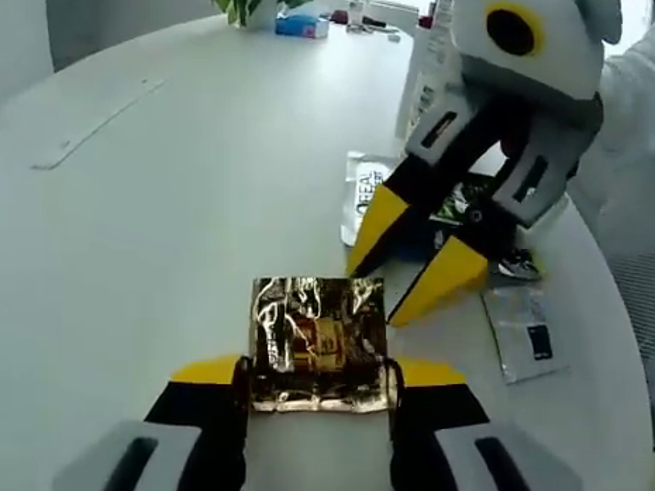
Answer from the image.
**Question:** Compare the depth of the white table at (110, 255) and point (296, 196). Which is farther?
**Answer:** point (296, 196)

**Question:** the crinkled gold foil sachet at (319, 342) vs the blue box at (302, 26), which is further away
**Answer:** blue box

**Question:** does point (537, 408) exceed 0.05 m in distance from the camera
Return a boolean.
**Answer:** true

